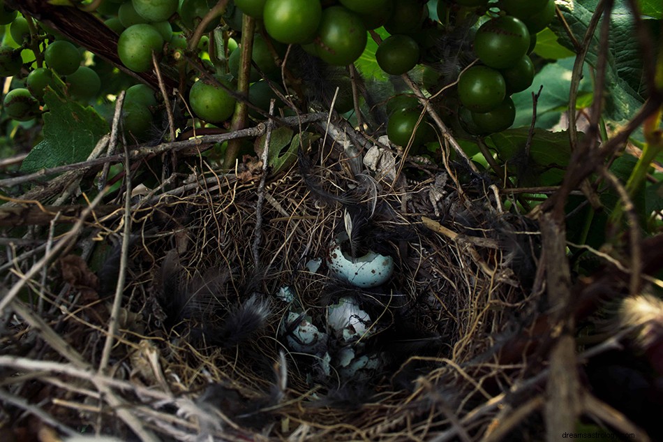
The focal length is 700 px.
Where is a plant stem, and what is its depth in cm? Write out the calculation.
Position in the image: (241, 90)
Opposite edges: (230, 168), (250, 17)
Apparent size = √((250 - 230)² + (168 - 17)²) = 152 px
Physical size ≈ 4.5 cm
Distance = focal length × physical size / apparent size = 700 × 4.5 / 152 = 20.7 cm
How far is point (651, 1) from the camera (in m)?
0.210
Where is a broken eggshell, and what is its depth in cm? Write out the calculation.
Position in the image: (359, 266)
Opposite edges: (328, 254), (390, 276)
Apparent size = √((390 - 328)² + (276 - 254)²) = 66 px
Physical size ≈ 2.1 cm
Distance = focal length × physical size / apparent size = 700 × 2.1 / 66 = 22.3 cm
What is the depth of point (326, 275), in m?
0.229
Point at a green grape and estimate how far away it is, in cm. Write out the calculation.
Position in the image: (340, 36)
Opposite edges: (339, 6), (341, 65)
Apparent size = √((341 - 339)² + (65 - 6)²) = 59 px
Physical size ≈ 1.5 cm
Distance = focal length × physical size / apparent size = 700 × 1.5 / 59 = 17.8 cm
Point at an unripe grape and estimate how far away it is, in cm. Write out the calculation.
Position in the image: (502, 42)
Opposite edges: (477, 56), (526, 27)
Apparent size = √((526 - 477)² + (56 - 27)²) = 57 px
Physical size ≈ 1.5 cm
Distance = focal length × physical size / apparent size = 700 × 1.5 / 57 = 18.4 cm
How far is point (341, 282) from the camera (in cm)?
22.6
